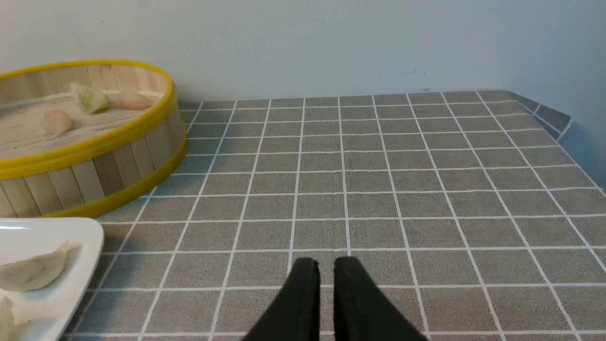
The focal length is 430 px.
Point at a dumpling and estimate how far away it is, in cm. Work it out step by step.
Position in the image: (26, 275)
Edges: (31, 258), (42, 287)
Span in pixels = √((42 − 31)² + (287 − 258)²) = 31 px
True span ≈ 2.2 cm
Distance from the camera = focal length × true span / span in pixels = 430 × 2.2 / 31 = 30.5 cm
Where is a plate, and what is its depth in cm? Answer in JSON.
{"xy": [32, 237], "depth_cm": 34.6}
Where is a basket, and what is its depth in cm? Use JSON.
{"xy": [76, 180], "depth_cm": 35.6}
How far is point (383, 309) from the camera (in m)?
0.081
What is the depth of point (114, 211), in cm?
39.3
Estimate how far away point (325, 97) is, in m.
0.574
